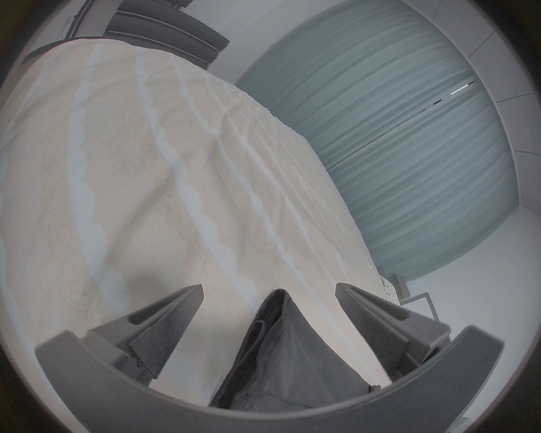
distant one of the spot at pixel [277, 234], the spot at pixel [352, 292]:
spot at pixel [277, 234]
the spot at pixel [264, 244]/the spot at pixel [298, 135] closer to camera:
spot at pixel [264, 244]
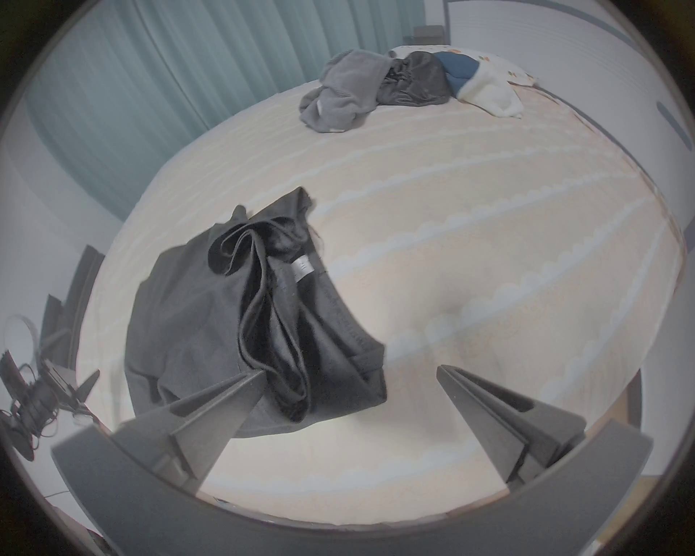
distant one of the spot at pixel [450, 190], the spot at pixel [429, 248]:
spot at pixel [450, 190]
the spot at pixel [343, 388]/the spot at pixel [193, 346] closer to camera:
spot at pixel [343, 388]
